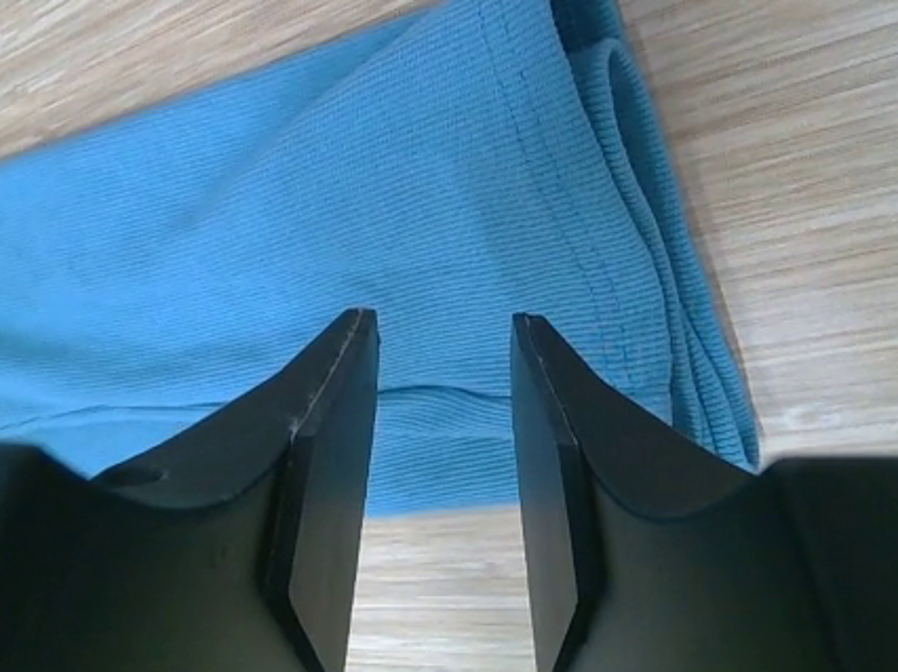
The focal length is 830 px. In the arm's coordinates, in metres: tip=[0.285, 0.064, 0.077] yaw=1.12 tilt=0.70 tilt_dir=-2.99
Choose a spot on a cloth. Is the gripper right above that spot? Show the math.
Cloth: at (447, 169)
Going straight down, the gripper lands at: (532, 247)
Error right in the image: about -0.020 m
Error up in the image: about 0.017 m
Image right, in the arm's axes = (cos(yaw), sin(yaw)) = (cos(1.12), sin(1.12)) = (0.436, 0.900)
Image up, in the arm's axes = (-sin(yaw), cos(yaw)) = (-0.900, 0.436)
Move = error right * image right + error up * image up = -0.020 * (0.436, 0.900) + 0.017 * (-0.900, 0.436) = (-0.024, -0.011) m
New position = tip + move = (0.285, 0.064) + (-0.024, -0.011) = (0.261, 0.053) m
Length of the move = sqrt((-0.024)^2 + (-0.011)^2) = 0.026 m
Lined up (within 0.02 m)? 0.026 >= 0.02, so no
